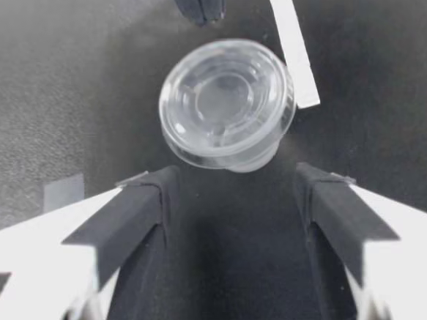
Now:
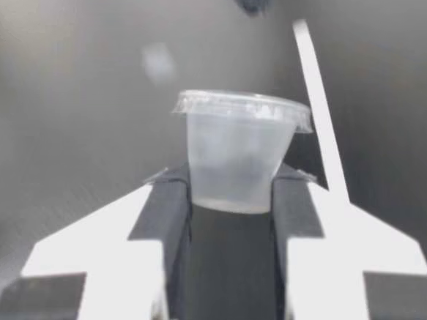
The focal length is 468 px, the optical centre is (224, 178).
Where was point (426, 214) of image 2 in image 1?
[416, 95]
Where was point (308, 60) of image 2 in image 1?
out of view
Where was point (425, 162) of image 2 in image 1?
[413, 27]
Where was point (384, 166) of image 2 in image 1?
[360, 37]
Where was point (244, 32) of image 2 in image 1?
out of view
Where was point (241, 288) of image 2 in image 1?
[186, 214]
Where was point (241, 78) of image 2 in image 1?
out of view
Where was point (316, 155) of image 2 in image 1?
[271, 32]
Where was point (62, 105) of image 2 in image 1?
out of view
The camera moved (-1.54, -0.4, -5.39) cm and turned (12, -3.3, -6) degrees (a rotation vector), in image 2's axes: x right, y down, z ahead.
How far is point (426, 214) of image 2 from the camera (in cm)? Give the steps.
Match in image 1: (416, 95)
Lens distortion: small
With the camera's turn undone = (416, 95) rotated by (-12, 3.3, 6) degrees = (449, 215)
Parallax in x = 449 - 426 = 23 px
Pixels from centre = 449 - 224 = 225 px
Depth = (focal length · move right - pixels from centre · move ahead) / parallax = (468 · (-1.54) - 225 · (-5.39)) / 23 = (-720.72 - (-1212.75)) / 23 = 492.03 / 23 = 21.4 cm
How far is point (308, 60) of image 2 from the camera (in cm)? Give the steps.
Match in image 1: out of view, so can't triangulate
Estimated depth ≈ 29.7 cm
